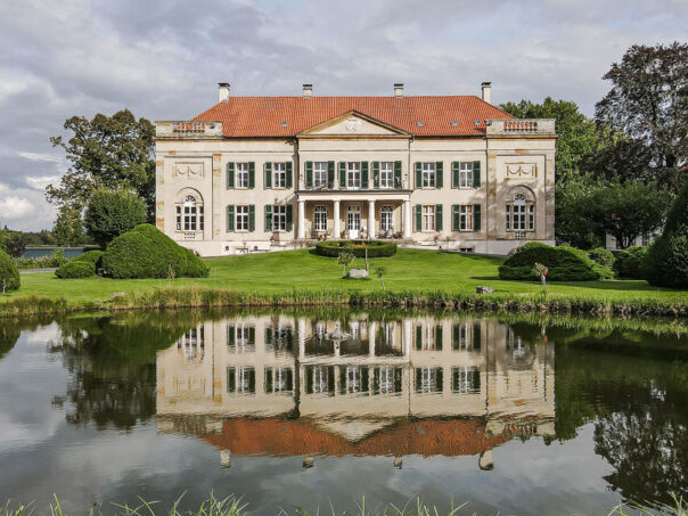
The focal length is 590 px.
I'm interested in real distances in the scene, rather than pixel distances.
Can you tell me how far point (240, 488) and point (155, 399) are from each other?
3.14 m

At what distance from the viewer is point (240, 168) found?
38014 millimetres

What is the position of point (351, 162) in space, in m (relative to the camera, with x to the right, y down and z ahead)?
(0.45, -6.05, 37.41)

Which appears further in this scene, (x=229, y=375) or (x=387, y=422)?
(x=229, y=375)

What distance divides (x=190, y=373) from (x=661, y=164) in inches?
1348

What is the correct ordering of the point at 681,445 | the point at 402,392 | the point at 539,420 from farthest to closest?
the point at 402,392 → the point at 539,420 → the point at 681,445

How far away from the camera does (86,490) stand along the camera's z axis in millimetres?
4399

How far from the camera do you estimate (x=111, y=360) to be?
31.2 ft

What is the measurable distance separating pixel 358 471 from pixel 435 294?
13.5 m

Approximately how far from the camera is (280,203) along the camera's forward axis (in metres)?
37.8

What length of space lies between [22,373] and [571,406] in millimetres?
7552

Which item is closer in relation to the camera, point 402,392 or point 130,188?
point 402,392

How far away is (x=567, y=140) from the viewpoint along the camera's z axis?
155ft

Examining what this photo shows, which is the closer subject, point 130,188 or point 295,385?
point 295,385

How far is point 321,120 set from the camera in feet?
130

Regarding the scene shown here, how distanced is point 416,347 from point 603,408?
4.51m

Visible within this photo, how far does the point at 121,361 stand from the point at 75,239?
47.0 metres

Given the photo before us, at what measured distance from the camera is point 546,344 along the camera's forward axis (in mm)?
11309

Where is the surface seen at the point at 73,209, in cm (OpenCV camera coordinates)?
(-1965, -356, 4229)

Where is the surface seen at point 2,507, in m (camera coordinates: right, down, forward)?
(-2.39, 1.75, 4.03)

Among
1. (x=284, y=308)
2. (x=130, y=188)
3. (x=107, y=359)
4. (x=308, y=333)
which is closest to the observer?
(x=107, y=359)

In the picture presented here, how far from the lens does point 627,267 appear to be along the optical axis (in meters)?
26.3

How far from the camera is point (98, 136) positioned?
4369cm
